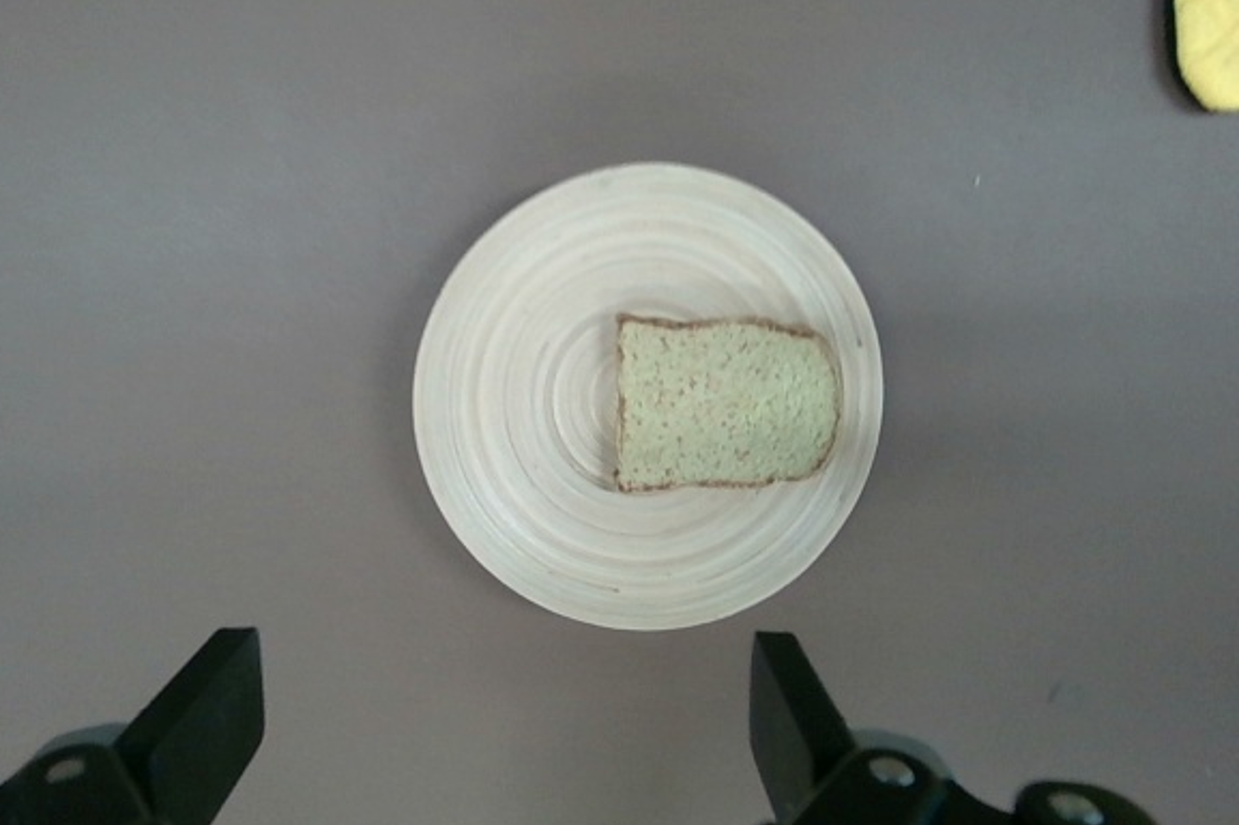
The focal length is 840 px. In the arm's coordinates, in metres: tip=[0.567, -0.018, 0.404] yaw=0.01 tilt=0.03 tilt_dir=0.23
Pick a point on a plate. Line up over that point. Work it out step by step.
Plate: at (509, 422)
Going straight down, the gripper lands at: (527, 411)
Gap right in the image ≈ -0.012 m
Gap up in the image ≈ -0.007 m
Image right, in the arm's axes = (cos(yaw), sin(yaw)) = (cos(0.01), sin(0.01)) = (1.000, 0.010)
Image up, in the arm's axes = (-sin(yaw), cos(yaw)) = (-0.010, 1.000)
Move = gap right · image right + gap up · image up = -0.012 · (1.000, 0.010) + (-0.007) · (-0.010, 1.000) = (-0.012, -0.007) m
Goal = tip + move = (0.567, -0.018) + (-0.012, -0.007) = (0.555, -0.025) m
Distance to move = √((-0.012)² + (-0.007)²) = 0.014 m
Lined up before the move (within 0.02 m)? 0.014 < 0.02, so yes
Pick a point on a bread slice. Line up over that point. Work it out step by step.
Bread slice: at (726, 404)
Going straight down, the gripper lands at: (527, 411)
Gap right in the image ≈ 0.128 m
Gap up in the image ≈ 0.004 m
Image right, in the arm's axes = (cos(yaw), sin(yaw)) = (cos(0.01), sin(0.01)) = (1.000, 0.010)
Image up, in the arm's axes = (-sin(yaw), cos(yaw)) = (-0.010, 1.000)
Move = gap right · image right + gap up · image up = 0.128 · (1.000, 0.010) + 0.004 · (-0.010, 1.000) = (0.128, 0.005) m
Goal = tip + move = (0.567, -0.018) + (0.128, 0.005) = (0.695, -0.013) m
Distance to move = √(0.128² + 0.005²) = 0.128 m
Lined up before the move (within 0.02 m)? 0.128 ≥ 0.02, so no
